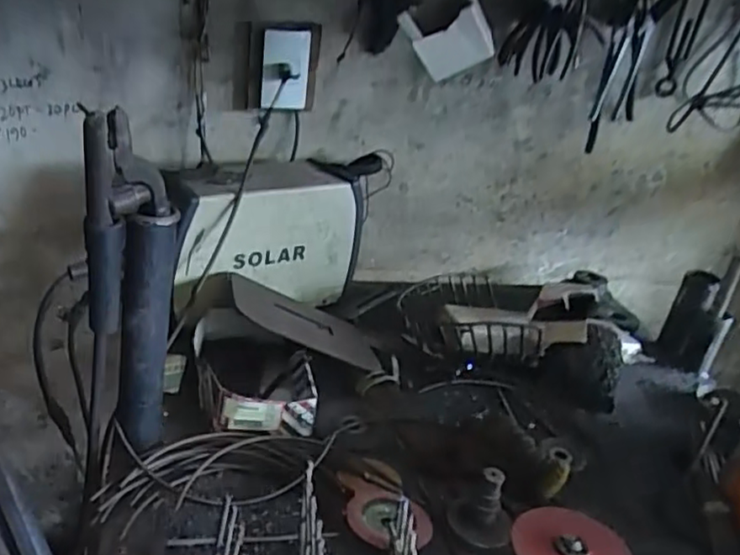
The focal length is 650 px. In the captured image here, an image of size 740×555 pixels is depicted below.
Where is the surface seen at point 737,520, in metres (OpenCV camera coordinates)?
(0.378, 0.256, 0.744)

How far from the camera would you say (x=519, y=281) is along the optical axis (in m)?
1.398

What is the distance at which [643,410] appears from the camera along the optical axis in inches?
39.23

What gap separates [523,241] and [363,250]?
336mm

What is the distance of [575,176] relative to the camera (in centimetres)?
137.6

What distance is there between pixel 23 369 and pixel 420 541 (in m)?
0.840

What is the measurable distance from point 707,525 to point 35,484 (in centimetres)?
119.9

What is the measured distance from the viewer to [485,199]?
132.2cm

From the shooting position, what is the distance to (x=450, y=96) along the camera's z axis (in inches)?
48.89

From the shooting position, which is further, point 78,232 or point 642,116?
point 642,116

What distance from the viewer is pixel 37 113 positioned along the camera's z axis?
3.174 feet

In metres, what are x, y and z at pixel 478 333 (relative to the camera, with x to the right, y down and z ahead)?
(0.150, 0.082, 0.977)

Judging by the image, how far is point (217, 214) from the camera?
89.8 cm

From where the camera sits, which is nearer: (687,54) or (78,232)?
(78,232)

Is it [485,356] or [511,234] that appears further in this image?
[511,234]

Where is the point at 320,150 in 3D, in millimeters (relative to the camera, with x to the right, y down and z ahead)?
(-93, -230, 1203)

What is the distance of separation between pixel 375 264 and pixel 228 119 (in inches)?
15.82

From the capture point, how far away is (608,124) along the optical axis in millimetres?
1353

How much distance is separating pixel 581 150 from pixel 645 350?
416 millimetres

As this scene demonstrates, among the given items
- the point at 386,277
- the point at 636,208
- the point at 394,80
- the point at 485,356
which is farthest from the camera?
the point at 636,208

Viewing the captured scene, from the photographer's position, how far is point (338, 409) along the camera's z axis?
2.801ft

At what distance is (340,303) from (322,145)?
0.302 m

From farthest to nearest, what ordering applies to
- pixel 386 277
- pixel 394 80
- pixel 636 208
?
pixel 636 208
pixel 386 277
pixel 394 80
